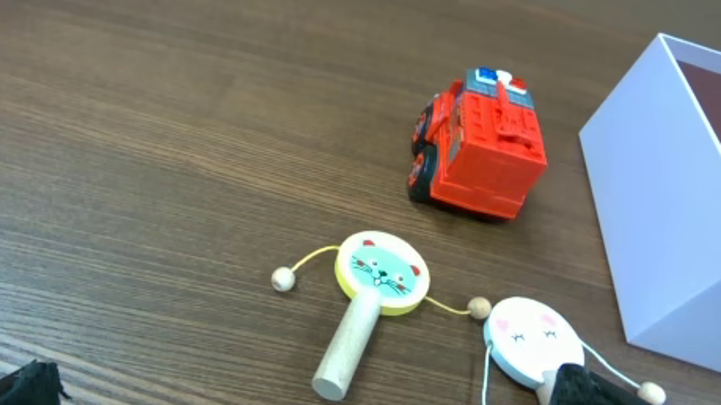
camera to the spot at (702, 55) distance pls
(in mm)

The depth is 367 millimeters.

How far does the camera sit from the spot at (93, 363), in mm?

I'd say 200 millimeters.

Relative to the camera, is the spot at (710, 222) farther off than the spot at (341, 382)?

Yes.

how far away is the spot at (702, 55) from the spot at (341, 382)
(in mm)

I get 333 millimeters.

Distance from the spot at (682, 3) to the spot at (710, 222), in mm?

433 millimeters

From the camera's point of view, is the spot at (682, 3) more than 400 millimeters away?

Yes.

